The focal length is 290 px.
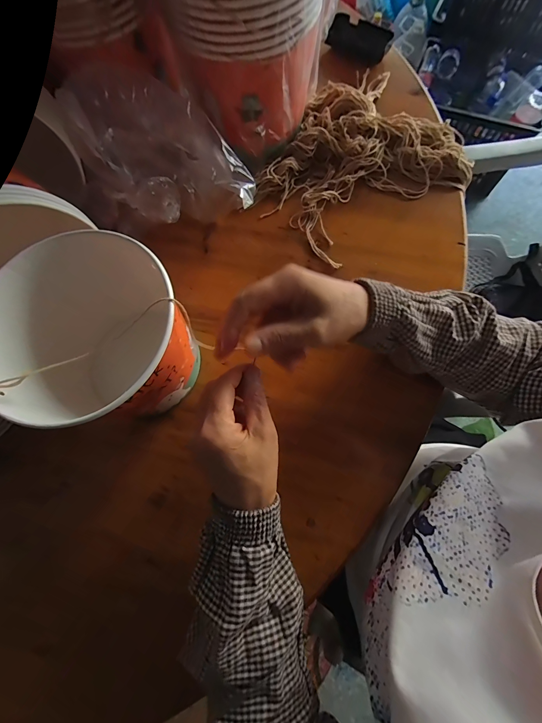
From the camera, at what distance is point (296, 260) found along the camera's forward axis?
383mm

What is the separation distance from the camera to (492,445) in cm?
24.2

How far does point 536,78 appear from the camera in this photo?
1.02 meters

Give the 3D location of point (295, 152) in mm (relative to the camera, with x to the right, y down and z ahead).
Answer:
(34, -287, 399)

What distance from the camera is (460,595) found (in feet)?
0.64

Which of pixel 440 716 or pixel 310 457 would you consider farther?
pixel 310 457

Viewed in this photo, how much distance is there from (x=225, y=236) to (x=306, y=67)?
0.21 metres

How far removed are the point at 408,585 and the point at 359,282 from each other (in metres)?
0.23

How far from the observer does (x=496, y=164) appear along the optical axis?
60.4 centimetres

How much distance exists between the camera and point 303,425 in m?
0.33

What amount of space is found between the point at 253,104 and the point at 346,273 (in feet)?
0.72

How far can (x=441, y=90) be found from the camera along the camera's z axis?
43.21 inches

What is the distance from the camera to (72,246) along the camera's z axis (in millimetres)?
254

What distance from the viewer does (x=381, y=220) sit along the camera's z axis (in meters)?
0.39

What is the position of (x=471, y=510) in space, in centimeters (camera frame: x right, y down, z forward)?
(15.4, 11.5, 22.3)

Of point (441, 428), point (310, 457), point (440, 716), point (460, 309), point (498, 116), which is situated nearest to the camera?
point (440, 716)

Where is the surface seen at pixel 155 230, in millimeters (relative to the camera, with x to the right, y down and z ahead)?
(-155, -176, 389)

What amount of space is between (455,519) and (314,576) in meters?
0.15

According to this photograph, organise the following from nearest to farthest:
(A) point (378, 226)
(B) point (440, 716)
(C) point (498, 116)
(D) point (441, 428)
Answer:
(B) point (440, 716)
(A) point (378, 226)
(D) point (441, 428)
(C) point (498, 116)

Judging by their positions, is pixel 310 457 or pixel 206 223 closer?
pixel 310 457

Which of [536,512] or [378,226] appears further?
[378,226]

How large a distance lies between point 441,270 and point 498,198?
4.414 ft

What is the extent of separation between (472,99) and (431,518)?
1.47 metres
